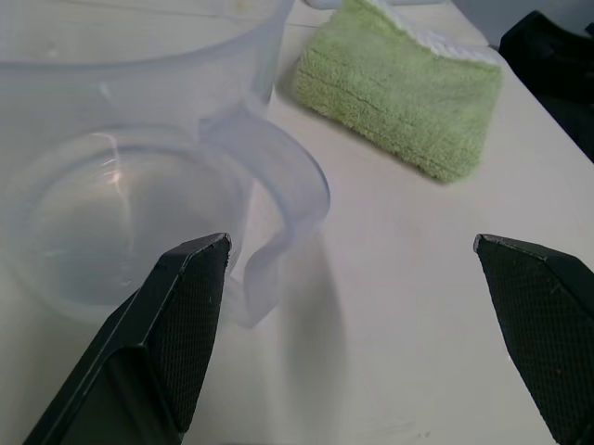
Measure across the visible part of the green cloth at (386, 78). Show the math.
Physical size ~ 12.4 cm
Edge pixels: (310, 39), (485, 130)
Size in the image = sqrt((485 - 310)**2 + (130 - 39)**2) = 197 px
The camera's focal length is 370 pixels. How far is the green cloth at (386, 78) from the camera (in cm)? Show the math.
Distance from the camera = focal length * physical size / size in the image = 370 * 12.4 / 197 = 23.3 cm
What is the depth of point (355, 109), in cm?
21.4
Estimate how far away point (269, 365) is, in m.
0.139
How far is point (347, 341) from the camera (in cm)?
15.3
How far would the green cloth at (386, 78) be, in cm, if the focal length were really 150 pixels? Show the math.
Distance from the camera = focal length * physical size / size in the image = 150 * 12.4 / 197 = 9.4 cm
